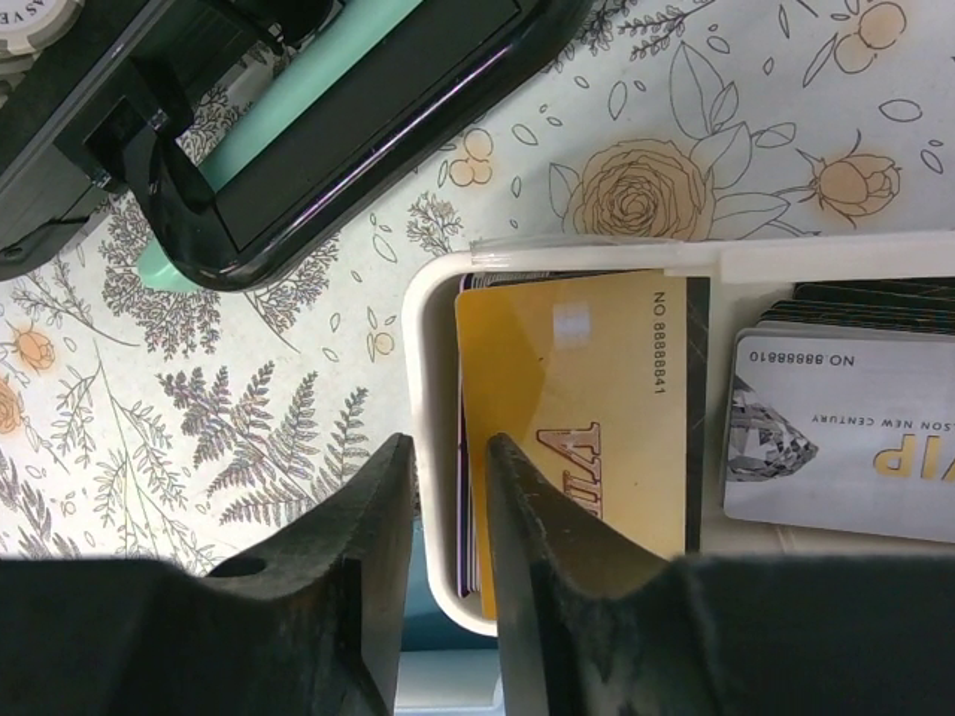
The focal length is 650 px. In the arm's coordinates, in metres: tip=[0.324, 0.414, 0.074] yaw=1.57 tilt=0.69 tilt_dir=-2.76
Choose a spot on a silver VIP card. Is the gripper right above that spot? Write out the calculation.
Silver VIP card: at (905, 439)
Where the gripper would land: (460, 431)
Gap right in the image ≈ 0.108 m
Gap up in the image ≈ -0.006 m
Image right, in the arm's axes = (cos(yaw), sin(yaw)) = (cos(1.57), sin(1.57)) = (0.001, 1.000)
Image up, in the arm's axes = (-sin(yaw), cos(yaw)) = (-1.000, 0.001)
Move = gap right × image right + gap up × image up = 0.108 × (0.001, 1.000) + (-0.006) × (-1.000, 0.001) = (0.006, 0.108) m
New position = tip + move = (0.324, 0.414) + (0.006, 0.108) = (0.330, 0.522) m
Length of the move = √(0.006² + 0.108²) = 0.108 m
Lined up (within 0.02 m)? 0.108 ≥ 0.02, so no
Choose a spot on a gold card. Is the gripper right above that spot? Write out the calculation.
Gold card: at (575, 343)
Where the gripper would land: (460, 431)
Gap right in the image ≈ 0.026 m
Gap up in the image ≈ 0.023 m
Image right, in the arm's axes = (cos(yaw), sin(yaw)) = (cos(1.57), sin(1.57)) = (0.001, 1.000)
Image up, in the arm's axes = (-sin(yaw), cos(yaw)) = (-1.000, 0.001)
Move = gap right × image right + gap up × image up = 0.026 × (0.001, 1.000) + 0.023 × (-1.000, 0.001) = (-0.023, 0.026) m
New position = tip + move = (0.324, 0.414) + (-0.023, 0.026) = (0.301, 0.440) m
Length of the move = √((-0.023)² + 0.026²) = 0.035 m
Lined up (within 0.02 m)? 0.035 ≥ 0.02, so no
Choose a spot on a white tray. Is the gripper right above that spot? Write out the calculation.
White tray: at (755, 269)
Where the gripper would land: (460, 431)
Gap right in the image ≈ 0.062 m
Gap up in the image ≈ 0.041 m
Image right, in the arm's axes = (cos(yaw), sin(yaw)) = (cos(1.57), sin(1.57)) = (0.001, 1.000)
Image up, in the arm's axes = (-sin(yaw), cos(yaw)) = (-1.000, 0.001)
Move = gap right × image right + gap up × image up = 0.062 × (0.001, 1.000) + 0.041 × (-1.000, 0.001) = (-0.041, 0.062) m
New position = tip + move = (0.324, 0.414) + (-0.041, 0.062) = (0.283, 0.476) m
Length of the move = √((-0.041)² + 0.062²) = 0.074 m
Lined up (within 0.02 m)? 0.074 ≥ 0.02, so no
